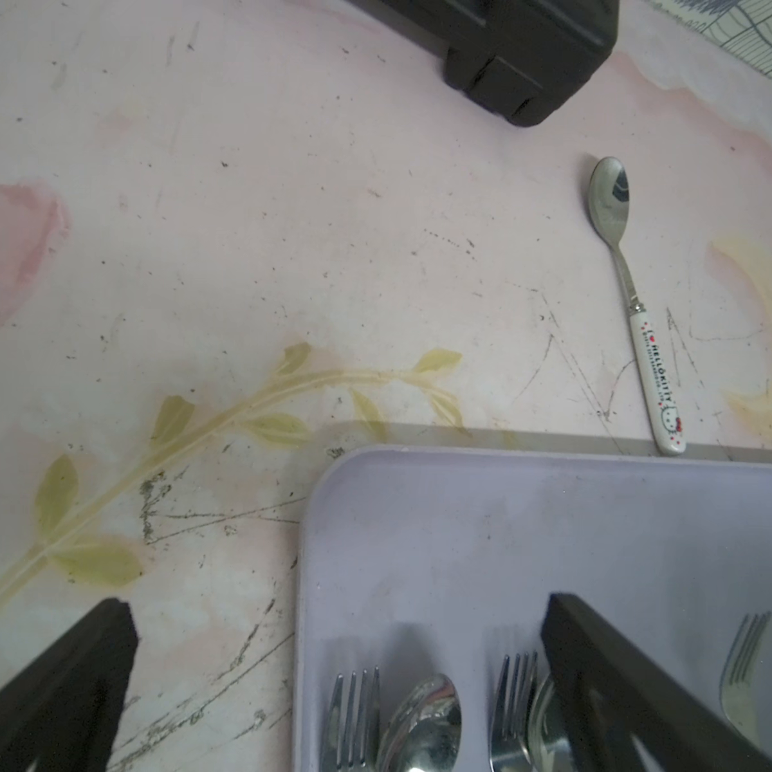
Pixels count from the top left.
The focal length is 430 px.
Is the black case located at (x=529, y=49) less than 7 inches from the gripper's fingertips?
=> no
